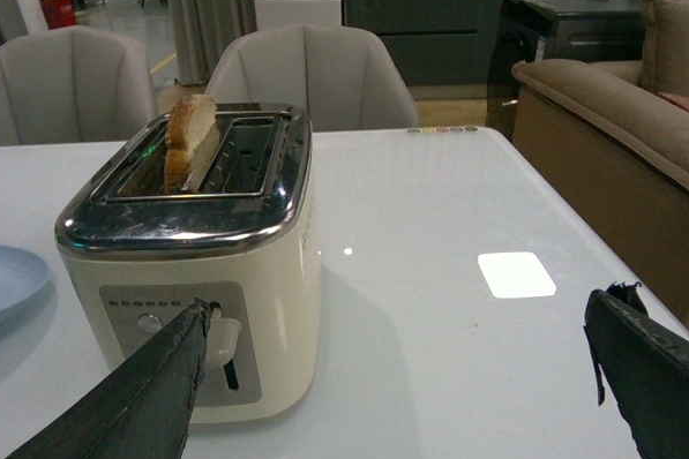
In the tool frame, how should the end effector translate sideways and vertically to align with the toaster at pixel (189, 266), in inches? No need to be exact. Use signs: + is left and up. (+4, -4)
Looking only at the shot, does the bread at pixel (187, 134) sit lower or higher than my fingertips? higher
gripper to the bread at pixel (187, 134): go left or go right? left
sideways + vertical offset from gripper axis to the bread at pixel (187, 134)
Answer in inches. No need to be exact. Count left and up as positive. (+5, -2)
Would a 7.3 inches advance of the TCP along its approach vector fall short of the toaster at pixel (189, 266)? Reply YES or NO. NO
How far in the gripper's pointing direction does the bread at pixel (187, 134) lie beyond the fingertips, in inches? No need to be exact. 9
